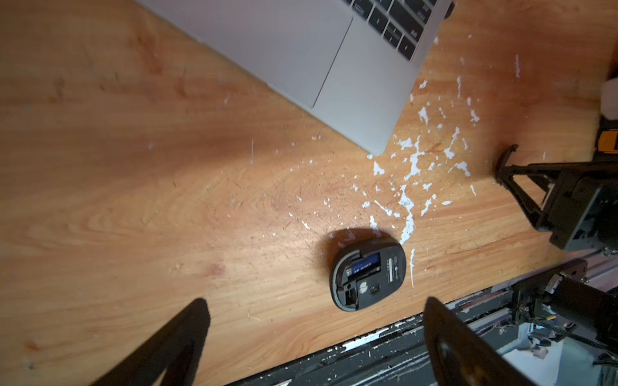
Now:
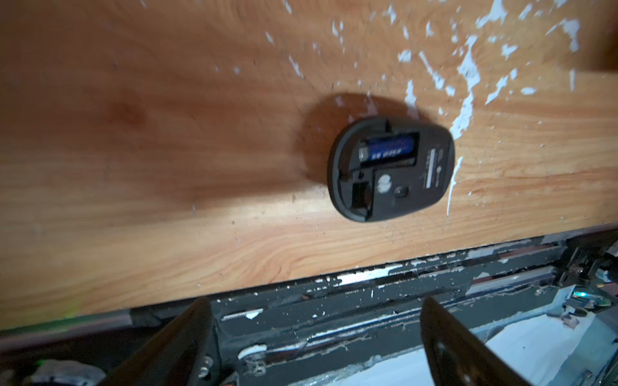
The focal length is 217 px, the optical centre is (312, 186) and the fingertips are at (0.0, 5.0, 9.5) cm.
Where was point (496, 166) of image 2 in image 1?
[438, 249]
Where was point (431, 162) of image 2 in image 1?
[390, 266]
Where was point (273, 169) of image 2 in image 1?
[295, 282]
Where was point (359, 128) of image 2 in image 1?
[344, 259]
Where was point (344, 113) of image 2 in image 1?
[335, 241]
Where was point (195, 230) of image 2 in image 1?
[248, 330]
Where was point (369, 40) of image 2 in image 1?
[344, 202]
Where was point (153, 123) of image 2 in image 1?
[229, 271]
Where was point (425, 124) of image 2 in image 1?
[382, 246]
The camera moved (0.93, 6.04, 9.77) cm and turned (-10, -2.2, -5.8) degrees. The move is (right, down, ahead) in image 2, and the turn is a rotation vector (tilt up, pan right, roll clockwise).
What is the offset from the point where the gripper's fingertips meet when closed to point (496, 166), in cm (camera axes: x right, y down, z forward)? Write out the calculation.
Same point in image 1: (438, 249)
Lens distortion: small
With the camera's turn undone = (438, 249) rotated by (10, 2.2, 5.8) degrees = (439, 223)
Parallax in x = 439 − 496 = -57 px
Pixels from centre = 439 − 312 = 127 px
Depth = (focal length × move right − pixels from centre × move ahead) ÷ parallax = (217 × 0.93 − 127 × 9.77) ÷ (-57) = (201.81 − 1240.79) ÷ (-57) = -1038.98 ÷ (-57) = 18.2 cm
Right of the camera = (x − centre x) × depth ÷ focal length = (496 − 312) × 18.2 ÷ 217 = 15.4 cm
Down from the camera = (y − centre y) × depth ÷ focal length = (166 − 186) × 18.2 ÷ 217 = -1.7 cm
Offset = (right, down, depth) − fingertips = (15.4, -1.7, 18.2) − (0.0, 5.0, 9.5) = (15.4, -6.7, 8.7) cm
Between the fingers? no
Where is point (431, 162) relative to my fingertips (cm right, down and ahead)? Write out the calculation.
Same point in image 1: (390, 266)
Lens distortion: small, but non-square pixels can throw off triangulation
Depth ≈ 13.9 cm
Right of the camera = (x − centre x) × depth ÷ focal length = (431 − 312) × 13.9 ÷ 217 = 7.6 cm
Down from the camera = (y − centre y) × depth ÷ focal length = (162 − 186) × 13.9 ÷ 217 = -1.5 cm
Offset = (right, down, depth) − fingertips = (7.6, -1.5, 13.9) − (0.0, 5.0, 9.5) = (7.6, -6.5, 4.4) cm
Between the fingers? no
